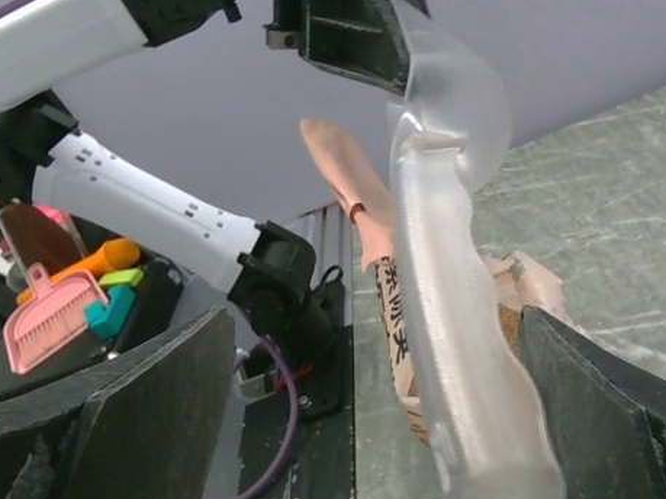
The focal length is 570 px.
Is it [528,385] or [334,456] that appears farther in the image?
[334,456]

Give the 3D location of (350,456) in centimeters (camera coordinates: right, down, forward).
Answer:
(1.6, 18.7, 51.5)

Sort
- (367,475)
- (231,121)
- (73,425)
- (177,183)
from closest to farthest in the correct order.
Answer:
(73,425)
(367,475)
(231,121)
(177,183)

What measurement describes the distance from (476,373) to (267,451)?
0.48 metres

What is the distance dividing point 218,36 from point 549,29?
0.43 metres

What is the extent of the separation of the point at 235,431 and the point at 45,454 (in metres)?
0.56

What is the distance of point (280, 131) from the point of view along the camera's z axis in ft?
2.67

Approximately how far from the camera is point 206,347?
0.14m

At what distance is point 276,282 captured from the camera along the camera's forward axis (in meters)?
0.55

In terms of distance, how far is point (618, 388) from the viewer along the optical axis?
0.09 meters

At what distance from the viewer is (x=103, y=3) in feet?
1.29

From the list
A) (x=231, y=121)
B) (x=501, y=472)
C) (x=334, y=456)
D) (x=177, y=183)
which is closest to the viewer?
(x=501, y=472)

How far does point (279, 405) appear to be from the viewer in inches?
23.81

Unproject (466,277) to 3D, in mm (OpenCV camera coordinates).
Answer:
(35, 7, 145)

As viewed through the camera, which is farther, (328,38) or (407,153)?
(328,38)

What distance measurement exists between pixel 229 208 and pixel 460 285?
0.77m

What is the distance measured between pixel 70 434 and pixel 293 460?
1.602 feet

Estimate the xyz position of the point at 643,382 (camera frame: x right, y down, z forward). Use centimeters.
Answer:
(5.2, 2.2, 9.0)

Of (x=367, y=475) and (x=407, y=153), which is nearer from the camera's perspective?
(x=407, y=153)

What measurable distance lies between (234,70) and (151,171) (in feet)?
0.67

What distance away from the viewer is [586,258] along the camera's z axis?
1.816 feet

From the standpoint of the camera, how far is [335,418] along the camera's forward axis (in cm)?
55.6

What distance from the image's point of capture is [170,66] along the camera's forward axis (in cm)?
76.6
